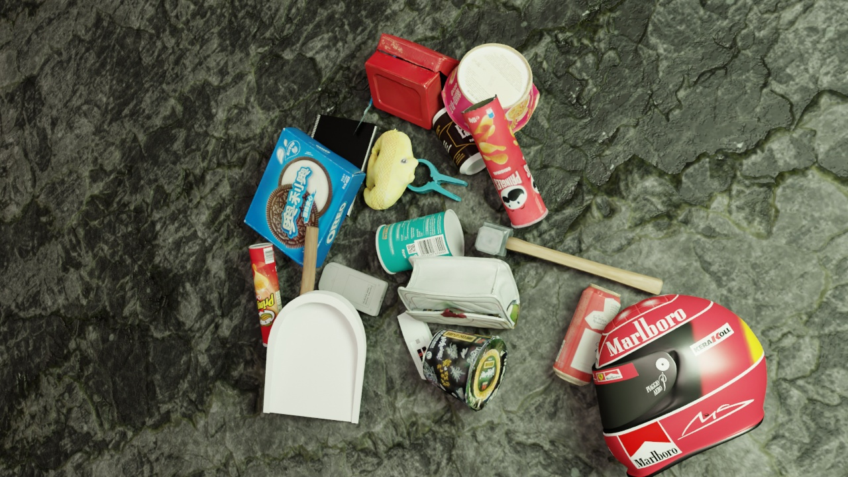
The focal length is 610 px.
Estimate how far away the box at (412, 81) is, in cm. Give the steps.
Edges: (364, 63), (441, 95)
Real span parallel to the image plane ≈ 16.6 cm
Apparent span = √((441 − 364)² + (95 − 63)²) = 83 px
Depth = focal length × real span ÷ apparent span = 610 × 16.6 ÷ 83 = 122.0 cm
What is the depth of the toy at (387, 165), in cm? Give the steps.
Edges: (396, 129), (376, 210)
Real span parallel to the image plane ≈ 16.9 cm
Apparent span = √((396 − 376)² + (210 − 129)²) = 83 px
Depth = focal length × real span ÷ apparent span = 610 × 16.9 ÷ 83 = 124.2 cm
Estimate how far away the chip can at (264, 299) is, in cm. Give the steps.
Edges: (251, 245), (266, 346)
Real span parallel to the image plane ≈ 21.7 cm
Apparent span = √((266 − 251)² + (346 − 245)²) = 102 px
Depth = focal length × real span ÷ apparent span = 610 × 21.7 ÷ 102 = 129.8 cm
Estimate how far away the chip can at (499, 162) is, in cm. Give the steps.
Edges: (478, 103), (531, 225)
Real span parallel to the image plane ≈ 23.7 cm
Apparent span = √((531 − 478)² + (225 − 103)²) = 133 px
Depth = focal length × real span ÷ apparent span = 610 × 23.7 ÷ 133 = 108.7 cm
